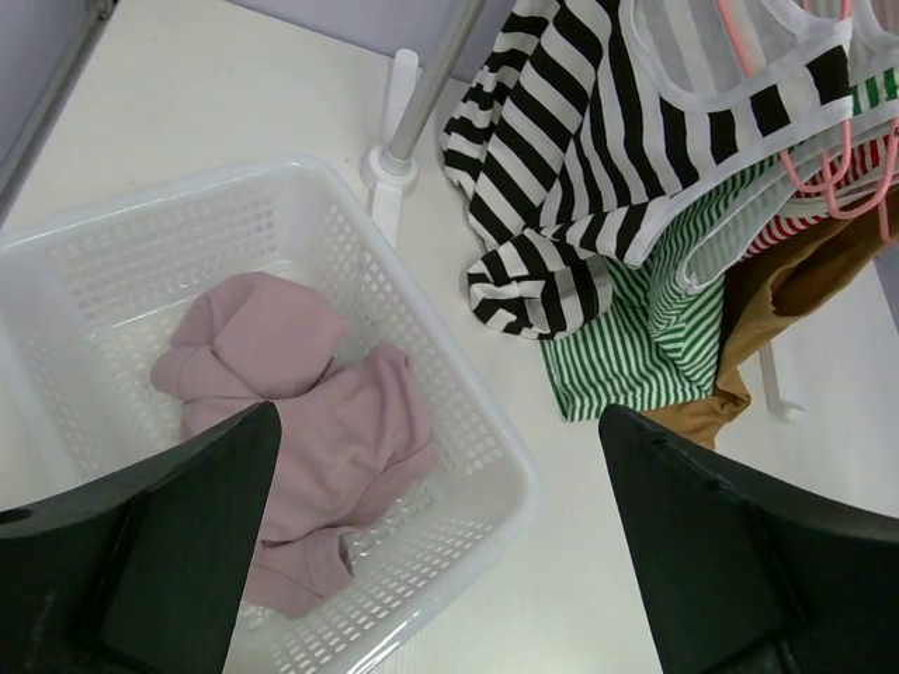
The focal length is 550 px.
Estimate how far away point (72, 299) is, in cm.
39.9
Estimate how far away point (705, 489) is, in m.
0.088
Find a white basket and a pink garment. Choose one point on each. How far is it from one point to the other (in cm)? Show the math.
White basket: pixel (520, 492), depth ~ 40.0 cm
Pink garment: pixel (325, 437), depth ~ 40.6 cm
Difference across the image ~ 14.9 cm
Depth difference = 40.6 - 40.0 = 0.6 cm
Straight-line distance = sqrt(difference across the image**2 + depth difference**2) = sqrt(14.9**2 + 0.6**2) = 14.9 cm
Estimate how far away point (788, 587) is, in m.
0.067
